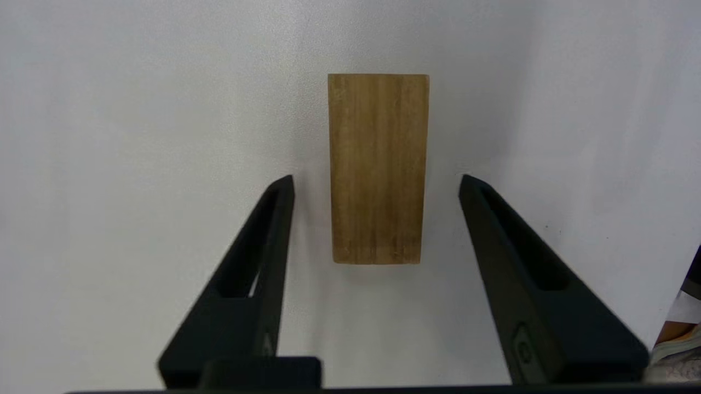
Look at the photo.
Distance of pixel column 384, row 90 from the lens (centimetres)? Roughly is fine. Don't use digits.
=> Ten centimetres
How far off is pixel column 384, row 90 from pixel column 607, row 214 (centimetres)? Roughly is fine. Don't use digits.
=> Ten centimetres
From the camera, how far is pixel column 607, row 214 (centimetres)? Roughly is fine. Don't use digits.
=> Fourteen centimetres
How far off is pixel column 43, row 78 from whoever took this picture (centimetres)? Roughly is fine. Don't use digits.
=> Twelve centimetres
